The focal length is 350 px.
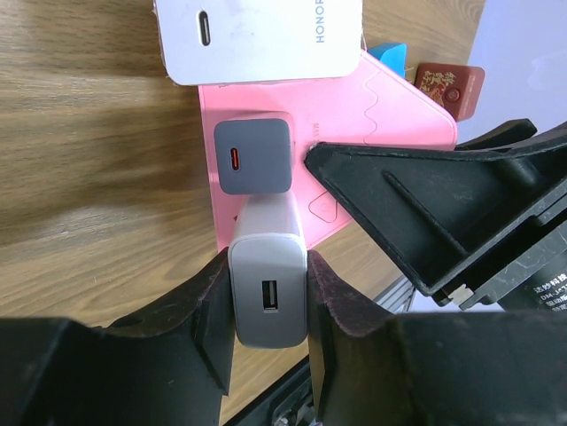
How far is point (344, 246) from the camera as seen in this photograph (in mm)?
386

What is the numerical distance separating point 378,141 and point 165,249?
0.130 m

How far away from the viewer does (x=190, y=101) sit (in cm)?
17.8

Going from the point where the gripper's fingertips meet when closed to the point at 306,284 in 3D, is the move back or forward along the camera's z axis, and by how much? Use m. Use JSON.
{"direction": "back", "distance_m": 0.031}

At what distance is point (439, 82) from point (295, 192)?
0.283 m

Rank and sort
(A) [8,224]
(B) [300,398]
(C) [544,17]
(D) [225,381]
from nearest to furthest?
(D) [225,381], (A) [8,224], (B) [300,398], (C) [544,17]

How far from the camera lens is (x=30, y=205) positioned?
5.45 inches

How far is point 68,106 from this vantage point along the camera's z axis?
0.449ft

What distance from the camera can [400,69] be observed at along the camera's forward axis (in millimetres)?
309

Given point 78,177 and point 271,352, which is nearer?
point 78,177

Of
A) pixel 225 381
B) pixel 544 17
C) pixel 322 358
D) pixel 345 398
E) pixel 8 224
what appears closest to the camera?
pixel 345 398

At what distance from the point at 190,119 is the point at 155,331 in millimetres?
139

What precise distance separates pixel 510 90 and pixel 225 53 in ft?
1.757

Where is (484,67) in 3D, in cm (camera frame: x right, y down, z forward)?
(29.3, -22.3, 50.7)

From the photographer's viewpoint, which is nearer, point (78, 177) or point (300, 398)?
point (78, 177)

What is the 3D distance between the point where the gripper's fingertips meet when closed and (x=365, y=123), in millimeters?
70

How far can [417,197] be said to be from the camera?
0.149m

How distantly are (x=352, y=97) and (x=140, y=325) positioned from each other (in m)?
0.122

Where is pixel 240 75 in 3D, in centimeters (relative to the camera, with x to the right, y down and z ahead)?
(-1.5, -4.5, 11.0)

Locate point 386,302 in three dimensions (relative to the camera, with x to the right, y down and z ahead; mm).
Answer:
(175, 146, 601)

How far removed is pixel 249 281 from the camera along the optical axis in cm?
11.6

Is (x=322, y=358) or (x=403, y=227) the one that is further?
(x=403, y=227)

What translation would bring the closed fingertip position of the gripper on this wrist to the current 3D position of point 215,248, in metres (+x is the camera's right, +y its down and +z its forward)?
(-0.041, 0.004, 0.080)

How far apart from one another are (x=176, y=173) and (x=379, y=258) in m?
0.371

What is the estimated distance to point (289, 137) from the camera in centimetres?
13.1

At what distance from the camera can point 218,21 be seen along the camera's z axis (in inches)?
4.07

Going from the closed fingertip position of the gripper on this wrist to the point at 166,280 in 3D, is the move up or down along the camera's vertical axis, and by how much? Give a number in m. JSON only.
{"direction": "down", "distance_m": 0.021}
